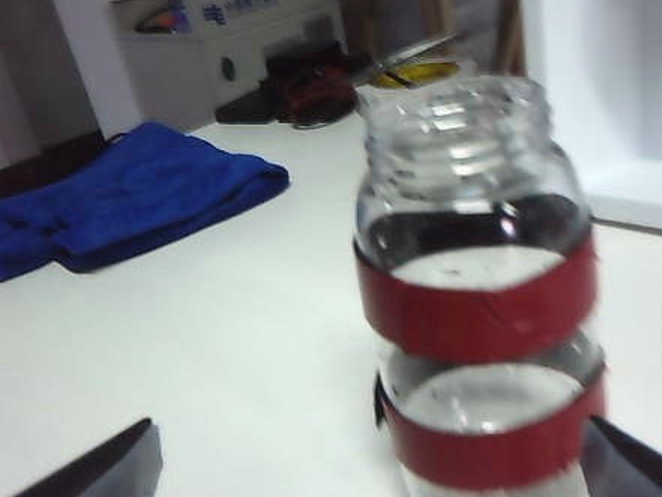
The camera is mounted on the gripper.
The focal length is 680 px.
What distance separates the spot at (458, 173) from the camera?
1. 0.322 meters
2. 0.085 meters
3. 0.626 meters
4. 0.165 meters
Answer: 4.
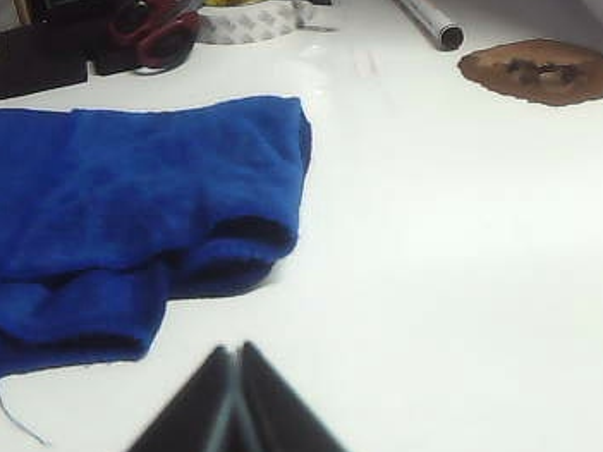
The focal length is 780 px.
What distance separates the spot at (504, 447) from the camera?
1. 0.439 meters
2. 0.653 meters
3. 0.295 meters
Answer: 3.
